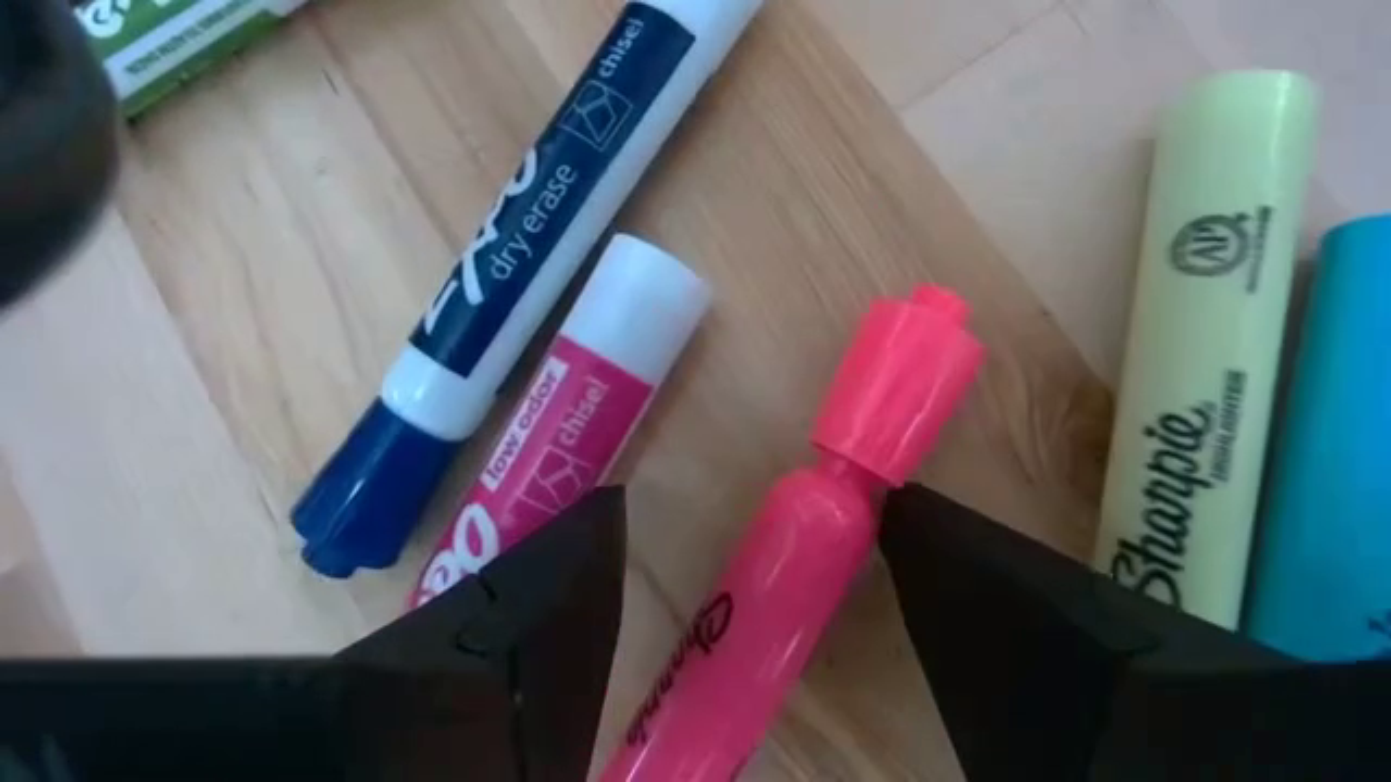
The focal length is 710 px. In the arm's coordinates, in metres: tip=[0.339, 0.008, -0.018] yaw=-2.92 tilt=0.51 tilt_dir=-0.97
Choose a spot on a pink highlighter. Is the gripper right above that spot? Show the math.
Pink highlighter: at (835, 541)
Going straight down, the gripper lands at: (765, 520)
Error right in the picture ≈ 0.011 m
Error up in the picture ≈ -0.002 m
Picture right, in the arm's axes = (cos(yaw), sin(yaw)) = (cos(-2.92), sin(-2.92)) = (-0.976, -0.220)
Picture up, in the arm's axes = (-sin(yaw), cos(yaw)) = (0.220, -0.976)
Move = error right × picture right + error up × picture up = 0.011 × (-0.976, -0.220) + (-0.002) × (0.220, -0.976) = (-0.011, 0.000) m
New position = tip + move = (0.339, 0.008) + (-0.011, 0.000) = (0.328, 0.008) m
Distance to move = √((-0.011)² + 0.000²) = 0.011 m
Lined up (within 0.02 m)? 0.011 < 0.02, so yes
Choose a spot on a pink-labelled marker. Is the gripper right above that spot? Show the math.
Pink-labelled marker: at (557, 470)
Going straight down, the gripper lands at: (765, 520)
Error right in the picture ≈ -0.029 m
Error up in the picture ≈ 0.008 m
Picture right, in the arm's axes = (cos(yaw), sin(yaw)) = (cos(-2.92), sin(-2.92)) = (-0.976, -0.220)
Picture up, in the arm's axes = (-sin(yaw), cos(yaw)) = (0.220, -0.976)
Move = error right × picture right + error up × picture up = -0.029 × (-0.976, -0.220) + 0.008 × (0.220, -0.976) = (0.030, -0.001) m
New position = tip + move = (0.339, 0.008) + (0.030, -0.001) = (0.369, 0.007) m
Distance to move = √(0.030² + (-0.001)²) = 0.030 m
Lined up (within 0.02 m)? 0.030 ≥ 0.02, so no
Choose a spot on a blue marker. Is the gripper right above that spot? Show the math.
Blue marker: at (522, 283)
Going straight down, the gripper lands at: (765, 520)
Error right in the picture ≈ -0.035 m
Error up in the picture ≈ 0.036 m
Picture right, in the arm's axes = (cos(yaw), sin(yaw)) = (cos(-2.92), sin(-2.92)) = (-0.976, -0.220)
Picture up, in the arm's axes = (-sin(yaw), cos(yaw)) = (0.220, -0.976)
Move = error right × picture right + error up × picture up = -0.035 × (-0.976, -0.220) + 0.036 × (0.220, -0.976) = (0.042, -0.027) m
New position = tip + move = (0.339, 0.008) + (0.042, -0.027) = (0.381, -0.019) m
Distance to move = √(0.042² + (-0.027)²) = 0.050 m
Lined up (within 0.02 m)? 0.050 ≥ 0.02, so no
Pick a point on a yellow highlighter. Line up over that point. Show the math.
Yellow highlighter: at (1207, 372)
Going straight down, the gripper lands at: (765, 520)
Error right in the picture ≈ 0.059 m
Error up in the picture ≈ 0.020 m
Picture right, in the arm's axes = (cos(yaw), sin(yaw)) = (cos(-2.92), sin(-2.92)) = (-0.976, -0.220)
Picture up, in the arm's axes = (-sin(yaw), cos(yaw)) = (0.220, -0.976)
Move = error right × picture right + error up × picture up = 0.059 × (-0.976, -0.220) + 0.020 × (0.220, -0.976) = (-0.053, -0.033) m
New position = tip + move = (0.339, 0.008) + (-0.053, -0.033) = (0.286, -0.025) m
Distance to move = √((-0.053)² + (-0.033)²) = 0.062 m
Lined up before the move (within 0.02 m)? 0.062 ≥ 0.02, so no
